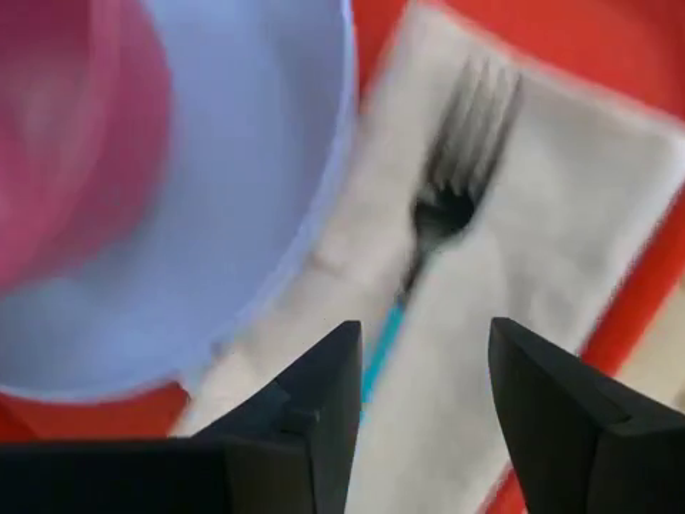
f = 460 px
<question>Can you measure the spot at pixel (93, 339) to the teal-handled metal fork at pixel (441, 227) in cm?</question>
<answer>15.8 cm</answer>
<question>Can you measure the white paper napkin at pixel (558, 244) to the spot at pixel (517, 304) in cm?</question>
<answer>2.6 cm</answer>
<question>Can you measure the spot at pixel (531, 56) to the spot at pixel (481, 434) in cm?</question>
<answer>14.7 cm</answer>
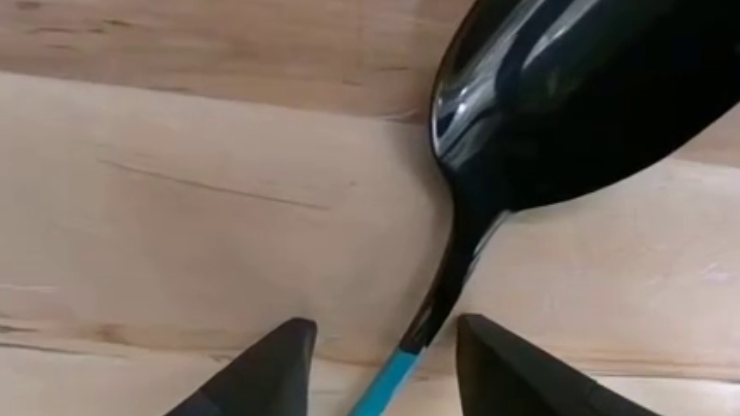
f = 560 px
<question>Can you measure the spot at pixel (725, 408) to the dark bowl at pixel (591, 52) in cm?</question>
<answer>8.6 cm</answer>
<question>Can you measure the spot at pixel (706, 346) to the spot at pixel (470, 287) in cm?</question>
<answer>5.0 cm</answer>
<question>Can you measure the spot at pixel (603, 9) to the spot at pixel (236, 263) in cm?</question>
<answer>6.0 cm</answer>
